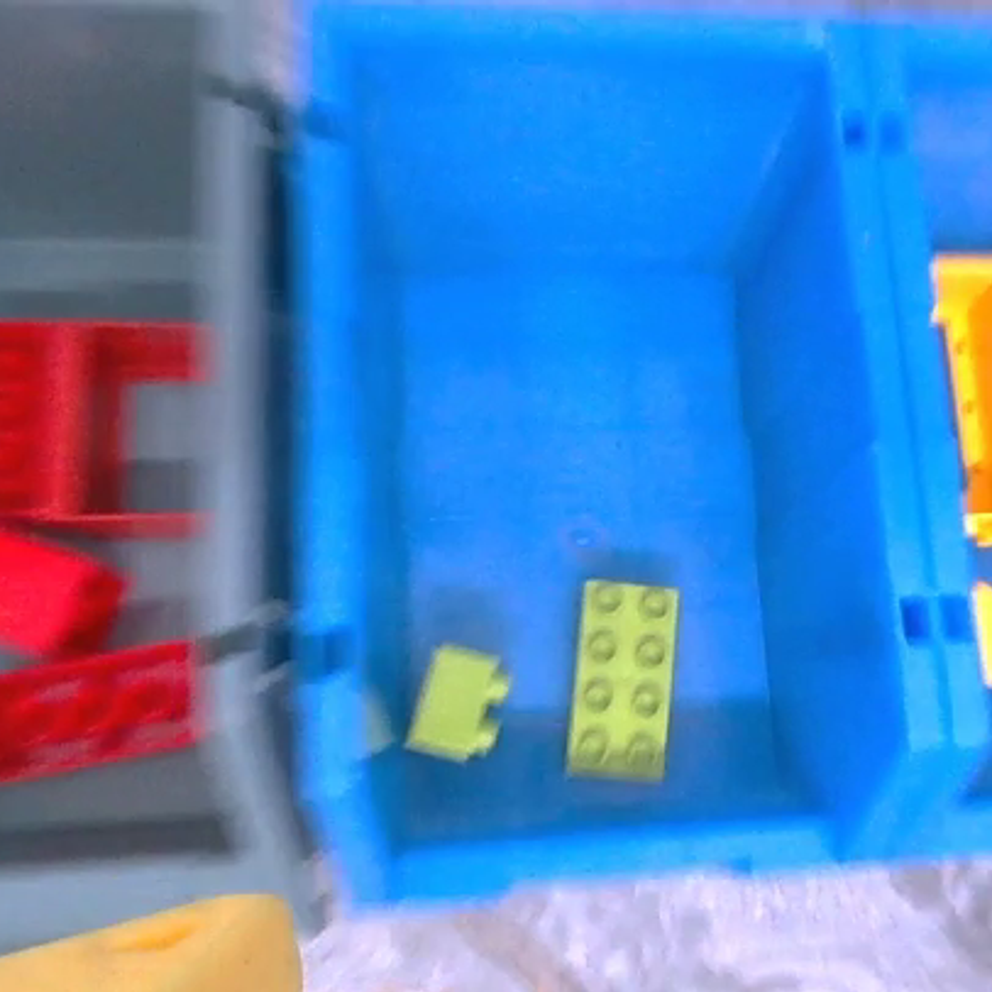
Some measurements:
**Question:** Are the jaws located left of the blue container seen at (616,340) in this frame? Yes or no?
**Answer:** no

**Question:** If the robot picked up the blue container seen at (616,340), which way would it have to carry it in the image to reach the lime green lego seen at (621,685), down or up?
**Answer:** down

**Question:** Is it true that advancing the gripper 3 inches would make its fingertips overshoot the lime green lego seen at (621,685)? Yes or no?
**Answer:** no

